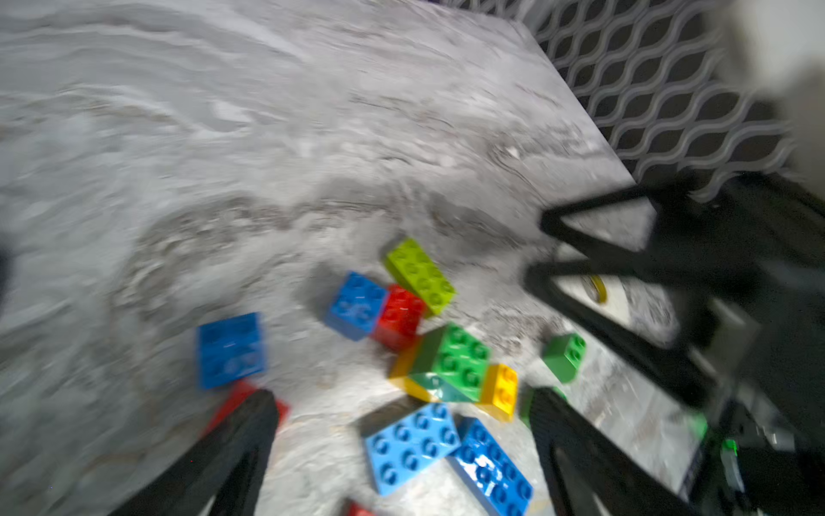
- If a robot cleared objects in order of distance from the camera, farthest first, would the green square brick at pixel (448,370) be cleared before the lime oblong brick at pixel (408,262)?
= no
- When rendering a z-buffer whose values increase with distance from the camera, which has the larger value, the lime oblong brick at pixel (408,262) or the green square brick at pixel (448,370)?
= the lime oblong brick
